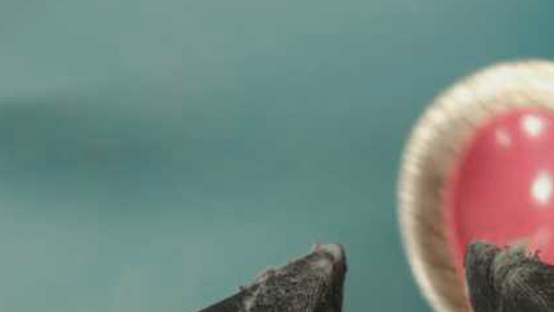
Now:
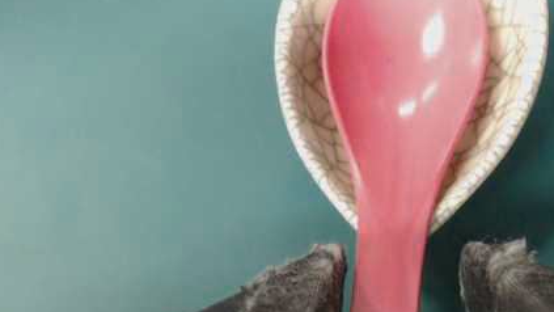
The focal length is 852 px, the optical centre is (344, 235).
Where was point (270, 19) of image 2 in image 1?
[398, 170]
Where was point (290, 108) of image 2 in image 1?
[414, 255]
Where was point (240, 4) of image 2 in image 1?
[371, 159]
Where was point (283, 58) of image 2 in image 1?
[408, 212]
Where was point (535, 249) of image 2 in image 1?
out of view
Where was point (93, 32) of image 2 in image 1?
[249, 193]
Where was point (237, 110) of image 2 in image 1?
[373, 254]
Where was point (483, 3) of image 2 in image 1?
out of view
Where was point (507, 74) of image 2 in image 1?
out of view
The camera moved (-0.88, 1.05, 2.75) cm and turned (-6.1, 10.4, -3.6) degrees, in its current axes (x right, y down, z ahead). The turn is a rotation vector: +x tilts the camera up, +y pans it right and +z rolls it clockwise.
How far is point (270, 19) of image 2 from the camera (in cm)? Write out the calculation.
Match in image 1: (398, 170)
Lens distortion: small
Without the rotation = (398, 170) rotated by (6.1, -10.4, 3.6) degrees = (249, 76)
Shift in y = 76 − 19 = 57 px
Pixels from centre = 76 − 235 = -159 px
Depth = (focal length × move down − pixels from centre × move ahead) / shift = (852 × 1.05 − (-159) × 2.75) / 57 = (894.6 − (-437.25)) / 57 = 1331.85 / 57 = 23.4 cm
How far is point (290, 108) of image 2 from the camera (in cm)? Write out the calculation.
Match in image 1: (414, 255)
Lens distortion: small
Without the rotation = (414, 255) rotated by (6.1, -10.4, 3.6) degrees = (260, 163)
Shift in y = 163 − 108 = 55 px
Pixels from centre = 163 − 235 = -72 px
Depth = (focal length × move down − pixels from centre × move ahead) / shift = (852 × 1.05 − (-72) × 2.75) / 55 = (894.6 − (-198)) / 55 = 1092.6 / 55 = 19.9 cm
